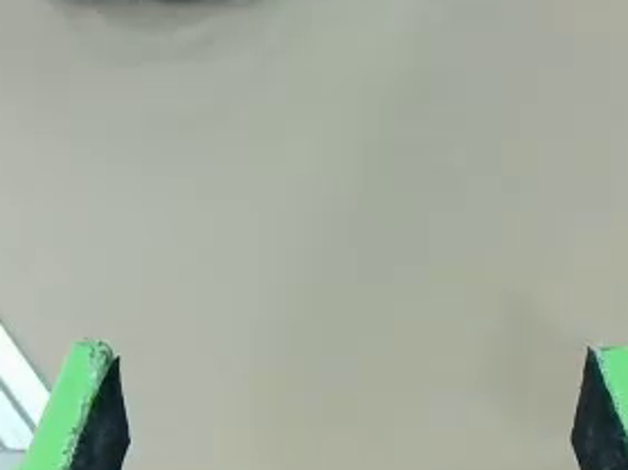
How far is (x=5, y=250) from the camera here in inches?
17.34

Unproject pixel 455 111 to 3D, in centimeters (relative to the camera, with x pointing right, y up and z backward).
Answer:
(8.0, 6.9, -45.4)

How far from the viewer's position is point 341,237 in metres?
0.45

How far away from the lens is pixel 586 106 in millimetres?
456

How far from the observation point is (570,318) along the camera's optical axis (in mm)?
449

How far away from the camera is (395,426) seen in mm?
443

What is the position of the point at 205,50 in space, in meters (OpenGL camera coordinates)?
(-0.061, 0.104, -0.451)

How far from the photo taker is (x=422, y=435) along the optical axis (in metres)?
0.44

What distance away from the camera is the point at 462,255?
17.69 inches

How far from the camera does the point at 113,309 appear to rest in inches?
17.36

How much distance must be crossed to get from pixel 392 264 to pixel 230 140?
0.368 ft

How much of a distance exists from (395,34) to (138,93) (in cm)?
15.0

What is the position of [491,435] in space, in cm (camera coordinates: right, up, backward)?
(9.9, -11.4, -44.4)

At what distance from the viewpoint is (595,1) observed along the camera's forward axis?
460 mm

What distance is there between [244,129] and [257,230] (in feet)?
0.19

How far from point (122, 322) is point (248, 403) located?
8.2 cm

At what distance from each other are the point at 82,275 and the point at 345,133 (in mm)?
166

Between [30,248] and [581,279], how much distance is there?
0.31 m
